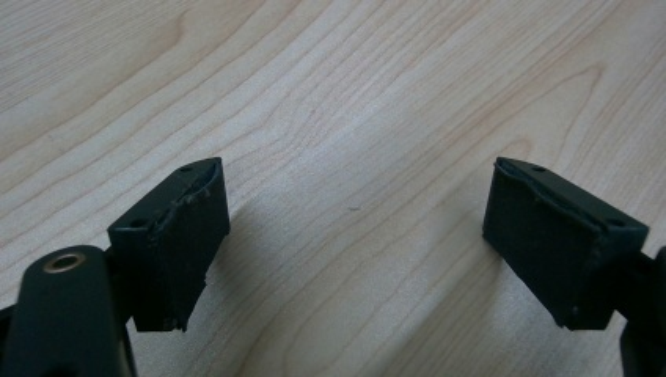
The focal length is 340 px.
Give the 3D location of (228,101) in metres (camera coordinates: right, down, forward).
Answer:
(-0.037, -0.031, 0.121)

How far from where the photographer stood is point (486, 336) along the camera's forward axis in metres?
0.089

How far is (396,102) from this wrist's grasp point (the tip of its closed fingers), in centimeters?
3.6

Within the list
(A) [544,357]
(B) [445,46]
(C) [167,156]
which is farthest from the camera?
(B) [445,46]

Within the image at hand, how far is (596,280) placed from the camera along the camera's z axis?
2.41 inches

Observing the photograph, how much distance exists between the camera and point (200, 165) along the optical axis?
85 millimetres

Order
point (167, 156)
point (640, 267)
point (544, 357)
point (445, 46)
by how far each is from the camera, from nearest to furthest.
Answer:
point (640, 267), point (544, 357), point (167, 156), point (445, 46)

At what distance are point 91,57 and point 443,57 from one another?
0.135 meters

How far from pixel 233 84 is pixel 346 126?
0.045 meters

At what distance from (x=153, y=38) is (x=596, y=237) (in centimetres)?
15.5

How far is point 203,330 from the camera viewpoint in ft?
0.296

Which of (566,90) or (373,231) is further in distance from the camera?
(566,90)

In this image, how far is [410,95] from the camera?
123mm

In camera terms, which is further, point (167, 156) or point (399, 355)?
point (167, 156)

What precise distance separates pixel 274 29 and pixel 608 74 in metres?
0.129

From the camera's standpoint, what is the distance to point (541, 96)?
0.122 metres

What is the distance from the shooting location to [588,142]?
0.115m

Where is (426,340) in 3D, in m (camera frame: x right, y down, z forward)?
(0.024, 0.040, 0.089)

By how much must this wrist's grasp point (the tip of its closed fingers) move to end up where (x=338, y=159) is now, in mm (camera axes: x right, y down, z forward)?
(-8, -12, 0)

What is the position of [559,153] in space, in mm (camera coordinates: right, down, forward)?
(75, -12, 113)

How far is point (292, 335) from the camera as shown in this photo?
0.090 meters

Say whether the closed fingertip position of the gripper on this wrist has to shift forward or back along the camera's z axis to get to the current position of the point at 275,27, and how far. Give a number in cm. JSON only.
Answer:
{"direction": "forward", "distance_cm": 2.5}

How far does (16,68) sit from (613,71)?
22.5 cm

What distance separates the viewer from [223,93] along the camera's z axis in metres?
0.123

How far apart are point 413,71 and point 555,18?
0.068m

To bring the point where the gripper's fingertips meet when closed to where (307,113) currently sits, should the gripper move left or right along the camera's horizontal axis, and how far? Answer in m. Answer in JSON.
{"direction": "left", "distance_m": 0.019}
